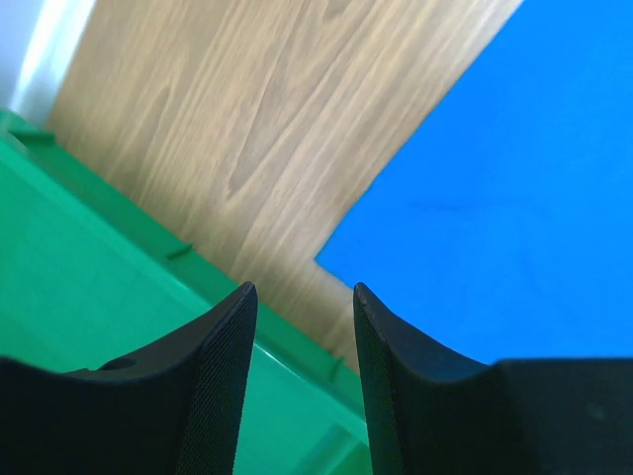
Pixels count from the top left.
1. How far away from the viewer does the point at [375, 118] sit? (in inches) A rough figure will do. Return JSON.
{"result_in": 9}
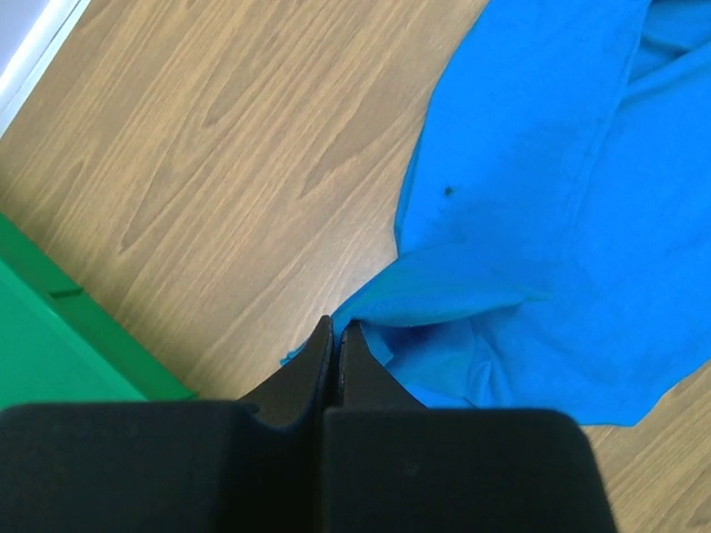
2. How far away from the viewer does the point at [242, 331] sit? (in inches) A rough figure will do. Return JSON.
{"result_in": 13}
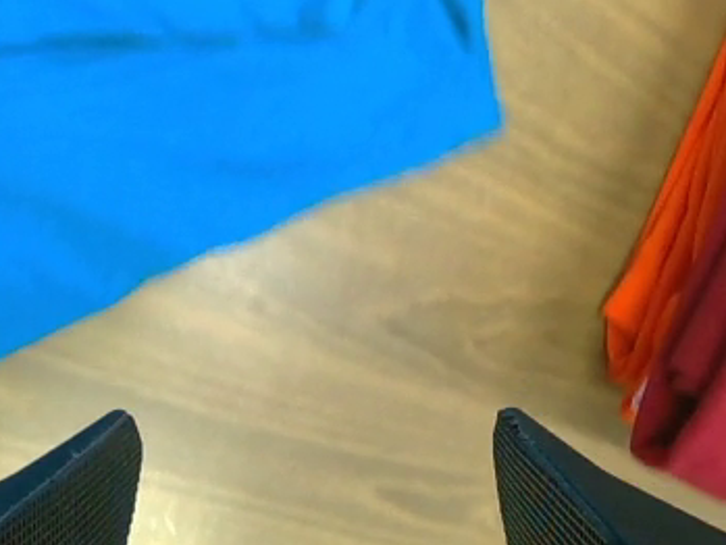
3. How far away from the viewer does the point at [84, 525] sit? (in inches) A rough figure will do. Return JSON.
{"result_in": 5}
